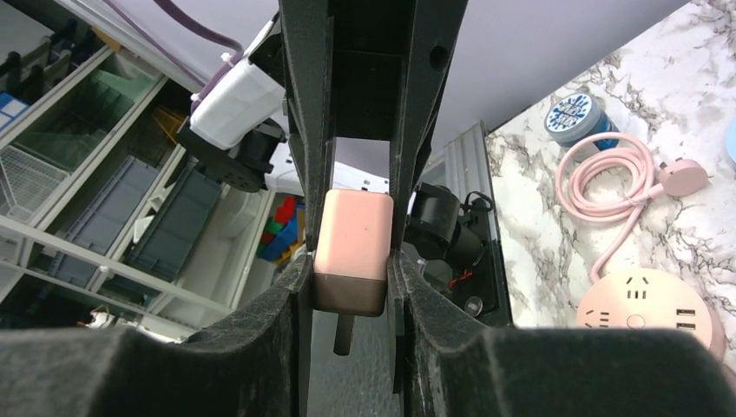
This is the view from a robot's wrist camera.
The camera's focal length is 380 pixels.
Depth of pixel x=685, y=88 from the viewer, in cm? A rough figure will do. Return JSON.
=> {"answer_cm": 45}
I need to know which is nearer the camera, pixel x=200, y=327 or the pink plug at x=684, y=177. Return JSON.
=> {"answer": "pink plug at x=684, y=177"}
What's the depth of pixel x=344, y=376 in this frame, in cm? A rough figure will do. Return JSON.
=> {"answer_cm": 68}
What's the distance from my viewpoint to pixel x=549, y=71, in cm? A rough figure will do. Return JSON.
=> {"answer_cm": 64}
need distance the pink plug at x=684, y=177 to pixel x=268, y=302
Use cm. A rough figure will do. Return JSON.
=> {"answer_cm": 44}
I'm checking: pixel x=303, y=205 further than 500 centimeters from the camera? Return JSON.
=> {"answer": false}
